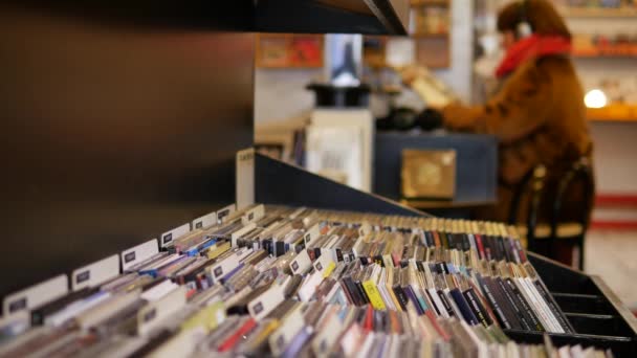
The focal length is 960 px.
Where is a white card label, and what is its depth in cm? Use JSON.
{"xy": [160, 310], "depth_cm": 166.3}
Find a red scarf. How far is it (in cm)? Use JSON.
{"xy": [532, 51], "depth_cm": 383.7}
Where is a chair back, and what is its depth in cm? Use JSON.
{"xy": [568, 192], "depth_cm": 379.8}
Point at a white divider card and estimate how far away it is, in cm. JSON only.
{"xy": [245, 178], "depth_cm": 234.9}
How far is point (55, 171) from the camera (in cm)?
172.2
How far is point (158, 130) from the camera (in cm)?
195.6
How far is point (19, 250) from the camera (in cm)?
166.8
